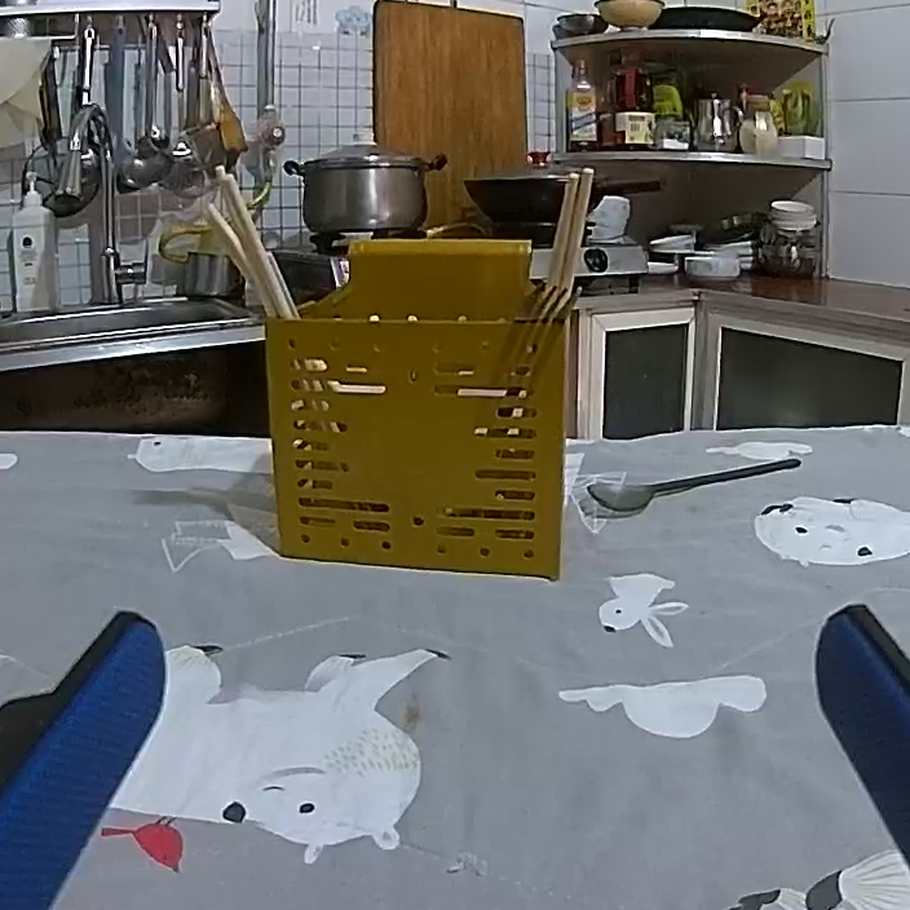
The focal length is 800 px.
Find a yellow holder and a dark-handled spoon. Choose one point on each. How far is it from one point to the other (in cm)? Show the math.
Yellow holder: at (415, 402), depth ≈ 39.2 cm
Dark-handled spoon: at (630, 497), depth ≈ 49.0 cm
Gap across the image ≈ 13.9 cm
Depth gap = 49.0 - 39.2 = 9.8 cm
Total distance = √(gap across the image² + depth gap²) = √(13.9² + 9.8²) = 17.0 cm
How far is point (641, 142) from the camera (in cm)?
200.1
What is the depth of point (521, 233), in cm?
168.0
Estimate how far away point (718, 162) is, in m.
1.95
